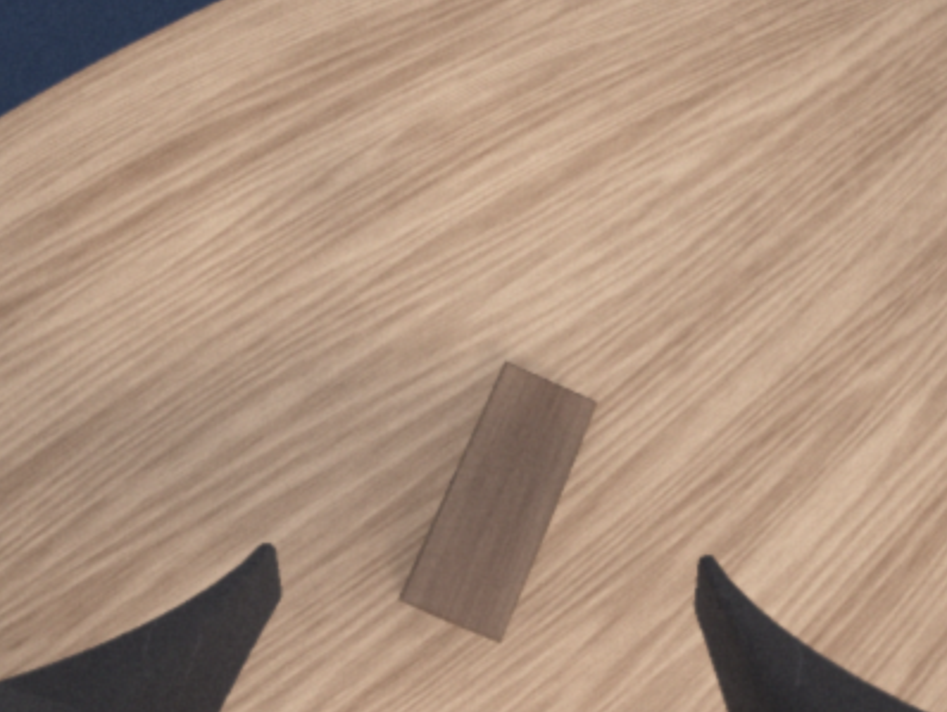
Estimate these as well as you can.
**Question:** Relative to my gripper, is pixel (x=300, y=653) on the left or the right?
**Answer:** Left, as far as I can tell.

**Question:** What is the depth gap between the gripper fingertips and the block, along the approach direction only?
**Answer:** 0.072 m from the fingertips.

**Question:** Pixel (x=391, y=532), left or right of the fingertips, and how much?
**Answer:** It's 0.037 m to the left.

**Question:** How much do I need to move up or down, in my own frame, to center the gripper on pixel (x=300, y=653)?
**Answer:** I'd say 0.068 m down.

